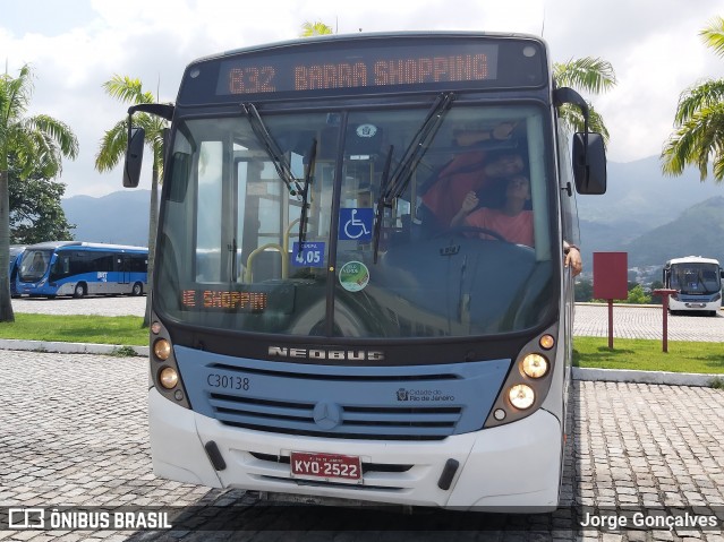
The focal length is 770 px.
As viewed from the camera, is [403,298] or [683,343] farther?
[683,343]

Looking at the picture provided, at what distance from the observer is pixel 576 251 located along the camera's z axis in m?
5.74

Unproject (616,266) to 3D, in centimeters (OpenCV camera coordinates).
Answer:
(459, -8, 1390)

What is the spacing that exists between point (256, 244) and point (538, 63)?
1.95 metres

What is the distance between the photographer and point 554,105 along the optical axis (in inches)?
184

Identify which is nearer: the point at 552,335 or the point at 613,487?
the point at 552,335

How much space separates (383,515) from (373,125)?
7.98 feet

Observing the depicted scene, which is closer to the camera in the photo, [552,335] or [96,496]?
[552,335]

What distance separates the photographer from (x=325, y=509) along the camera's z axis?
498cm

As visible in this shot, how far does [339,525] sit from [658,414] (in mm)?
5082

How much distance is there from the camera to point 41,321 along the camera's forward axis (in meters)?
20.6

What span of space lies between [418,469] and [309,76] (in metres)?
2.42

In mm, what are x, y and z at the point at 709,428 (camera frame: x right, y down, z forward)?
(3475, 1573, 7704)

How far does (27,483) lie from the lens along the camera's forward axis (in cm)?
554

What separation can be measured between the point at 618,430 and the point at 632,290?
55.5 meters

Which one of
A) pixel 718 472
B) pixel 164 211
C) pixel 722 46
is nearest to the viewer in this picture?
pixel 164 211

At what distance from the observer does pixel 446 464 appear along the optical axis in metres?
3.90

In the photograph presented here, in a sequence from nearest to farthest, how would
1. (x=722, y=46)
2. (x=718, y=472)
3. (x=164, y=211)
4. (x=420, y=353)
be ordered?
1. (x=420, y=353)
2. (x=164, y=211)
3. (x=718, y=472)
4. (x=722, y=46)

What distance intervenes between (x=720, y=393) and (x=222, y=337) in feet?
26.0

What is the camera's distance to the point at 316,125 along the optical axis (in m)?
4.55

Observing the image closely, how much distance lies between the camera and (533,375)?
400cm

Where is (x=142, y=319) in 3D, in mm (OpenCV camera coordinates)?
(-6291, 1394, 22083)

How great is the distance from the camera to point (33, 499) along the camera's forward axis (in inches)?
203
